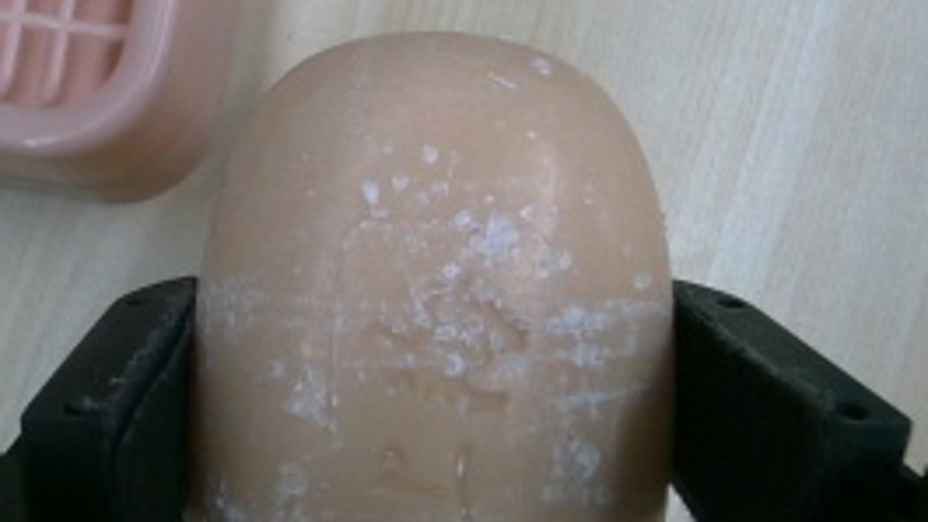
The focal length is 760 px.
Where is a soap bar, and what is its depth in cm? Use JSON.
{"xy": [432, 415], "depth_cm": 7.2}
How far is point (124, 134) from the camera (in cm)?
11.9
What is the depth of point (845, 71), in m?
0.15
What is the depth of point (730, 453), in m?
0.08
